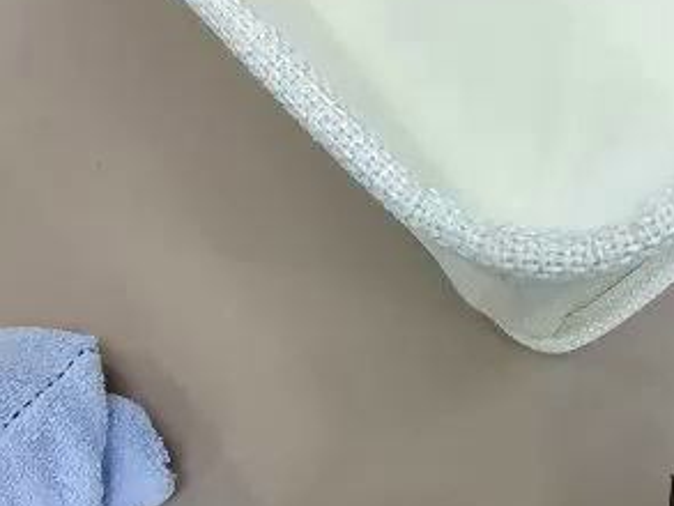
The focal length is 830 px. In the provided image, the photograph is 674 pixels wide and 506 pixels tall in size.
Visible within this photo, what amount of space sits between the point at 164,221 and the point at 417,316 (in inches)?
3.54

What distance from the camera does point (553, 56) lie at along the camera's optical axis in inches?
9.65

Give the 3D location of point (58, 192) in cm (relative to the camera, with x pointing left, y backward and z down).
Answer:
(9.9, -28.6, -2.2)

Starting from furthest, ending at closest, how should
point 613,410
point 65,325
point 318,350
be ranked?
point 65,325
point 318,350
point 613,410

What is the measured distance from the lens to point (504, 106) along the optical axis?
24.7 centimetres

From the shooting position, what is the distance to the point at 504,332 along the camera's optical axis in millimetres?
244

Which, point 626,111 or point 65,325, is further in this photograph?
point 65,325

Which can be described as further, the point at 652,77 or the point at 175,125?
the point at 175,125

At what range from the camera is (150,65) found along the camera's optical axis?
0.931ft

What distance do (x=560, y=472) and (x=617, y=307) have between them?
5.2cm

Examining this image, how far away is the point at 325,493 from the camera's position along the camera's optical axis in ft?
0.82

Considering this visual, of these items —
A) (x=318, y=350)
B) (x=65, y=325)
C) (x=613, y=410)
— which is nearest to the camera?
(x=613, y=410)

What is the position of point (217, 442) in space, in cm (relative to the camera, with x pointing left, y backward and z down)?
(3.8, -25.9, 6.0)

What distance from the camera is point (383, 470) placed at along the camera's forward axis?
246mm

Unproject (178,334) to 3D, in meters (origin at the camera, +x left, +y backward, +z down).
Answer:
(0.052, -0.267, 0.026)

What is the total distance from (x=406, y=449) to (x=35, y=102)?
182mm

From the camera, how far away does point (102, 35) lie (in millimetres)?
291

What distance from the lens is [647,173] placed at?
0.23 m

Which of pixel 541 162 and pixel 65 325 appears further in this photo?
pixel 65 325

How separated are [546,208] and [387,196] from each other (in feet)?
0.46

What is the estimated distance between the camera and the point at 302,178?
0.27 meters

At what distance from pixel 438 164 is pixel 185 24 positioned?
0.10m

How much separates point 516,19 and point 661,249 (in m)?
0.16
